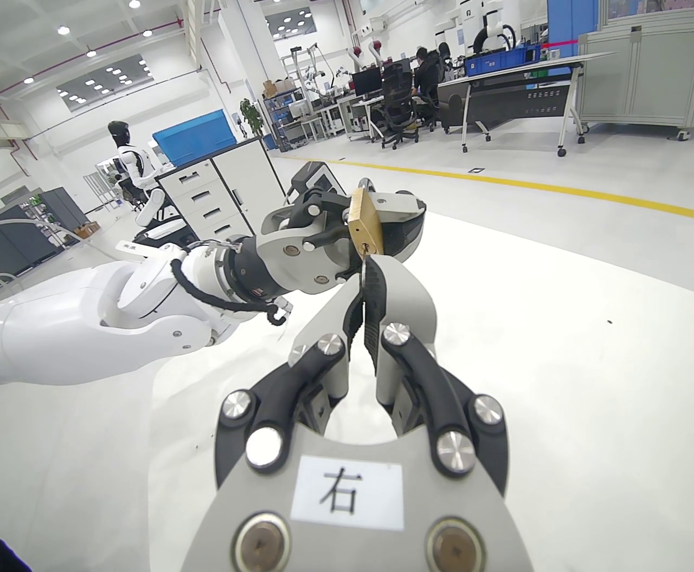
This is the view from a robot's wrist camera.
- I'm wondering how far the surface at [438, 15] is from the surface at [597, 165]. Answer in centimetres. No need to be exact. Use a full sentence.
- The 3D distance between the surface at [597, 165] and the surface at [438, 15] comes to 500 centimeters.
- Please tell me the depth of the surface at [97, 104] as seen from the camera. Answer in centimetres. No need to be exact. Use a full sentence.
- Relative to the camera, the surface at [97, 104] sits at a depth of 447 centimeters.
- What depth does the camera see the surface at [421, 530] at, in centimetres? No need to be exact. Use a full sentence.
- The surface at [421, 530] lies at roughly 5 centimeters from the camera.
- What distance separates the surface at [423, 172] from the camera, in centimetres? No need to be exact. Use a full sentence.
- Along the camera's viewing axis, the surface at [423, 172] is 271 centimeters out.
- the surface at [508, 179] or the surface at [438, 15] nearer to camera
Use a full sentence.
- For the surface at [508, 179] versus the surface at [438, 15], closer to the camera is the surface at [508, 179].
